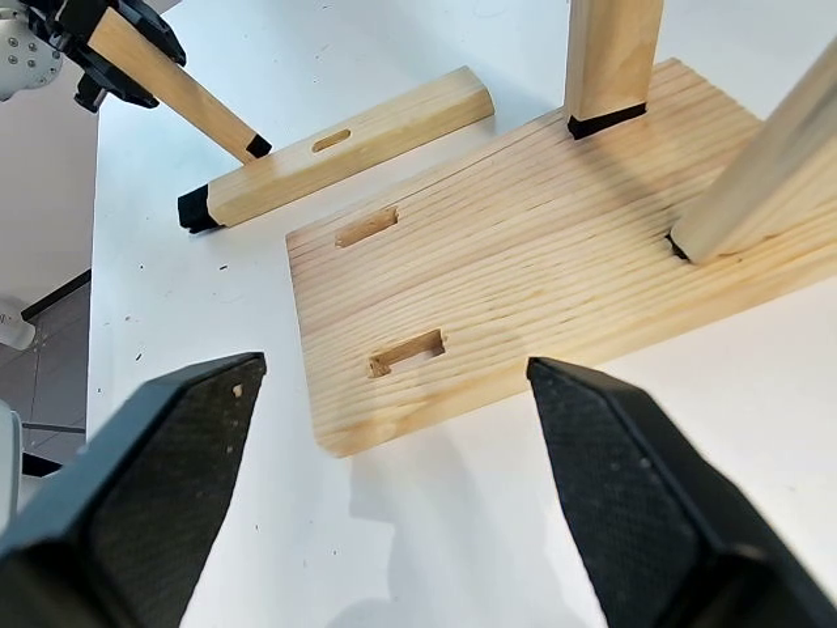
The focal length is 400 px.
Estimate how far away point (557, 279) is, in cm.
17.2
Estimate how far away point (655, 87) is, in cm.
20.6
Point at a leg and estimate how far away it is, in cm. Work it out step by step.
Pixel: (611, 32)
Opposite edges: (568, 65), (652, 71)
Apparent size = √((652 − 568)² + (71 − 65)²) = 84 px
Real size ≈ 3.7 cm
Depth = focal length × real size / apparent size = 400 × 3.7 / 84 = 17.6 cm
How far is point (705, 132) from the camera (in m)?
0.184
